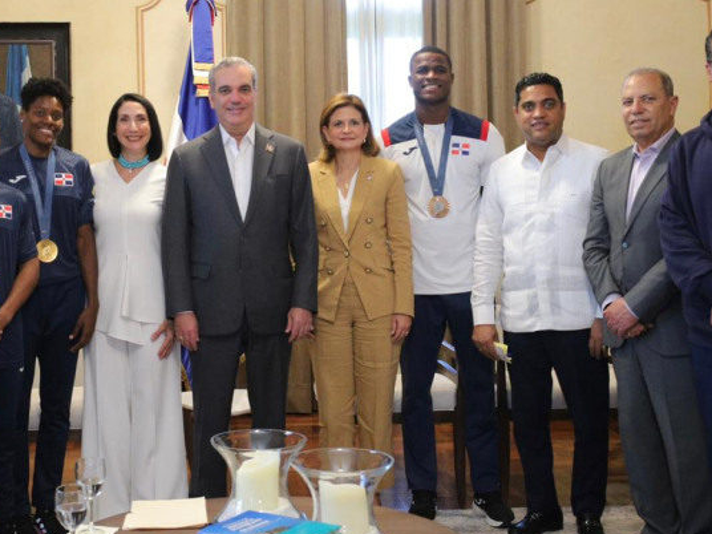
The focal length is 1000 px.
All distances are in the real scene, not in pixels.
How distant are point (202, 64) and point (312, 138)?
961mm

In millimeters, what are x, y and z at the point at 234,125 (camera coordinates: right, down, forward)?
(-429, -500, 3507)

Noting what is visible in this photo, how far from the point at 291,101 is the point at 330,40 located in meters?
0.43

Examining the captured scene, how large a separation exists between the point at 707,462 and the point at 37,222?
2.41 metres

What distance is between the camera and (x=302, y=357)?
600 cm

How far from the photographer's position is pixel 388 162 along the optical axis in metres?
3.78

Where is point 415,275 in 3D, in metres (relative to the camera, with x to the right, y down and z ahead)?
(0.23, 0.03, 3.92)

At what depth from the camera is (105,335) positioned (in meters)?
3.61

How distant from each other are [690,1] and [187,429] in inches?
161

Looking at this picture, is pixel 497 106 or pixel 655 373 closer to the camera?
pixel 655 373

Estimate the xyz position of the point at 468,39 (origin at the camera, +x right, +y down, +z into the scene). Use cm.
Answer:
(67, -136, 603)

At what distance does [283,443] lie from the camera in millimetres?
2289

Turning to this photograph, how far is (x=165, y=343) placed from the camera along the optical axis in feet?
11.8

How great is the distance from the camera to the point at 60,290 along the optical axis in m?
3.55

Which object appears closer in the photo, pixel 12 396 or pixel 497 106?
pixel 12 396

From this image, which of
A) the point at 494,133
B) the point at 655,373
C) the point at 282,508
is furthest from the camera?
the point at 494,133

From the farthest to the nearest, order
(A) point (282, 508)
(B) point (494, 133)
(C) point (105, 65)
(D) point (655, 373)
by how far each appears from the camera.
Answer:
(C) point (105, 65) → (B) point (494, 133) → (D) point (655, 373) → (A) point (282, 508)

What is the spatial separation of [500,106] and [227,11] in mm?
1717

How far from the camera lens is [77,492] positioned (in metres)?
2.14

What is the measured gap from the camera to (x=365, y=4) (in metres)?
6.06

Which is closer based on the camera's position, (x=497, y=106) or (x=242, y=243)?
(x=242, y=243)

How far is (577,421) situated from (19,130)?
361 cm

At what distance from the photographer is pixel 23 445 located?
3.59 m
